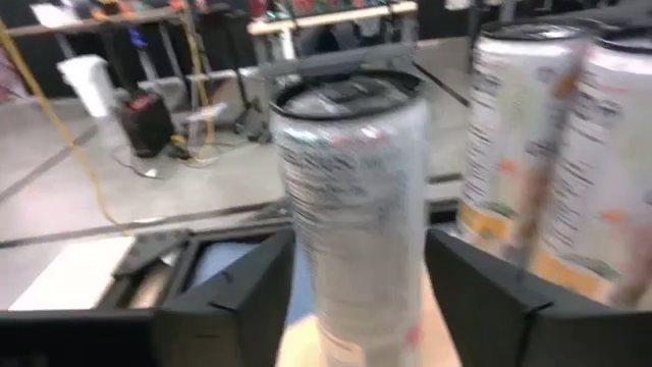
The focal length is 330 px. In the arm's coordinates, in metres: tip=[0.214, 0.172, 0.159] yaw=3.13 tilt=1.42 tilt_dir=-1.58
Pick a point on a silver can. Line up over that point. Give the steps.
Silver can: pixel (350, 204)
Where the gripper would land: (359, 243)
Offset right in the image ≈ -0.003 m
Offset up in the image ≈ 0.000 m
Image right, in the arm's axes = (cos(yaw), sin(yaw)) = (cos(3.13), sin(3.13)) = (-1.000, 0.012)
Image up, in the arm's axes = (-sin(yaw), cos(yaw)) = (-0.012, -1.000)
Move = offset right * image right + offset up * image up = -0.003 * (-1.000, 0.012) + 0.000 * (-0.012, -1.000) = (0.003, 0.000) m
Goal = tip + move = (0.214, 0.172) + (0.003, 0.000) = (0.217, 0.172) m
Length of the move = sqrt(0.003^2 + 0.000^2) = 0.003 m
Already lined up (within 0.02 m)? 0.003 < 0.02, so yes
